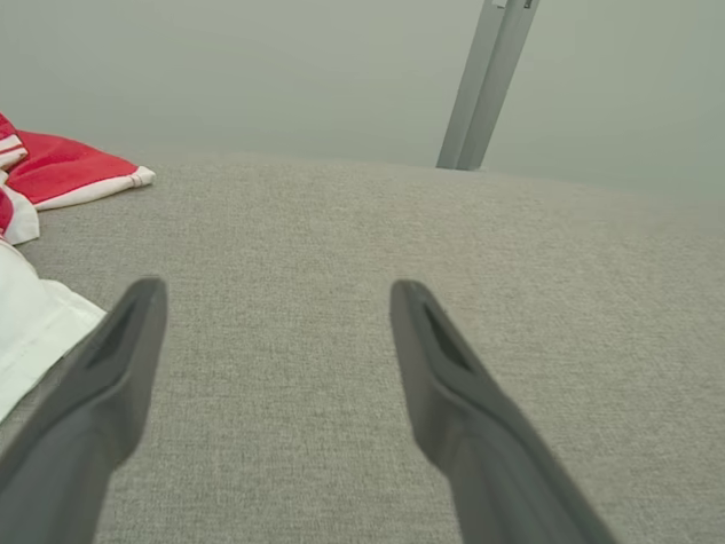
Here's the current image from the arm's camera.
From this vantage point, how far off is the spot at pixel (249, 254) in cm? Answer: About 31.4 cm.
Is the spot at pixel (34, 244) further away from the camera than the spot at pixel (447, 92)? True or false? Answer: false
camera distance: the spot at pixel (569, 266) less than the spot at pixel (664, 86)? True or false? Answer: true
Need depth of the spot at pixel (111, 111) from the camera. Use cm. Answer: 63.9 cm.
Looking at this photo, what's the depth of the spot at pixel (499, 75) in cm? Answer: Maybe 66.6 cm.
